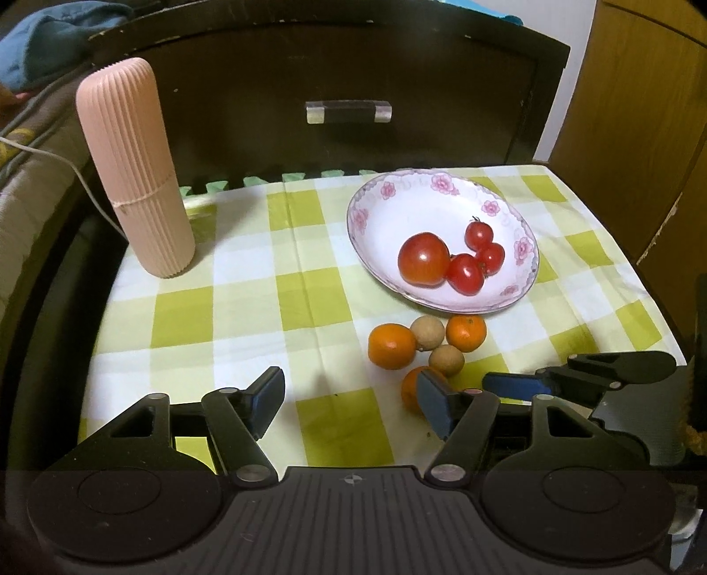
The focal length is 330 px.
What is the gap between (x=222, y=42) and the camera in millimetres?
221

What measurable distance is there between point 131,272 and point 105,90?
0.182 m

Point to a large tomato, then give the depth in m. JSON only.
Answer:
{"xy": [423, 259], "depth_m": 0.243}

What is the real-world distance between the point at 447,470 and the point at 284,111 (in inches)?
13.39

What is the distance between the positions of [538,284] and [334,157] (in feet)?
0.846

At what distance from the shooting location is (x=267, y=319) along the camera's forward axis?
24.8 centimetres

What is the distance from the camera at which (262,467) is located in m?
0.063

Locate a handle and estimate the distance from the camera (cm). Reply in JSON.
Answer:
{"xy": [349, 112], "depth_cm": 29.5}

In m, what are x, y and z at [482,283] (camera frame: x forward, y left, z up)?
(0.255, -0.106, 0.012)

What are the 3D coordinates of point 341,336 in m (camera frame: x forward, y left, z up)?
(0.245, 0.008, -0.028)

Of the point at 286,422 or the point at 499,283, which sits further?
the point at 499,283

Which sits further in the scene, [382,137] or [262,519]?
[382,137]

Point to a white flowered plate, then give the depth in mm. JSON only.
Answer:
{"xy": [411, 208], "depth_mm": 322}

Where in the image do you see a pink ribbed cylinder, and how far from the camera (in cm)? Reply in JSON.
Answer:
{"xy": [137, 177], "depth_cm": 17.7}

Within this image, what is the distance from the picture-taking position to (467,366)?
0.237 meters

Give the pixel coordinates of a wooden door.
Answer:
[641, 133]

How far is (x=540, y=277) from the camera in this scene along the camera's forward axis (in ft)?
0.960

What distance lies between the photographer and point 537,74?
27.9 centimetres

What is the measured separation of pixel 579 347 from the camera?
24.8cm

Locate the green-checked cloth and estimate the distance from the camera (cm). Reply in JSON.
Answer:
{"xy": [248, 310], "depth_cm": 25.1}

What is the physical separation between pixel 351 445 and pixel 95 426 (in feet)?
0.620

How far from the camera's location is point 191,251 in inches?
10.48

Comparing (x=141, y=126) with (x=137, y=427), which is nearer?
(x=137, y=427)
